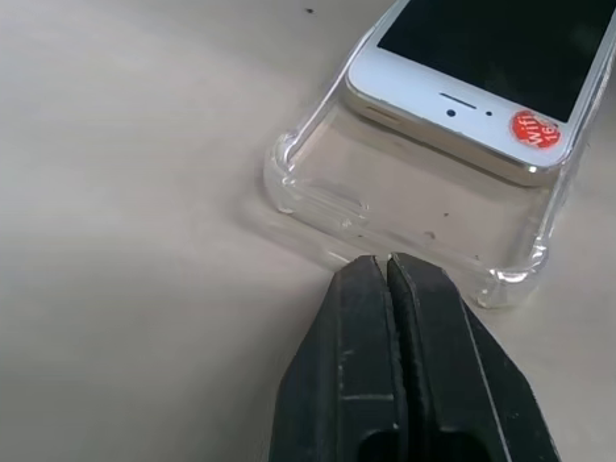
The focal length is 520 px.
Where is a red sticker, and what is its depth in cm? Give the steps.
Location: (535, 128)
Edge pixels: (512, 120), (558, 144)
Apparent span = √((558 − 512)² + (144 − 120)²) = 52 px
Actual span ≈ 1.1 cm
Depth = focal length × actual span / apparent span = 520 × 1.1 / 52 = 11.0 cm
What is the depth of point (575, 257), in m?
0.114
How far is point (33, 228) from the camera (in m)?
0.105
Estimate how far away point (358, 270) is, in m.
0.082
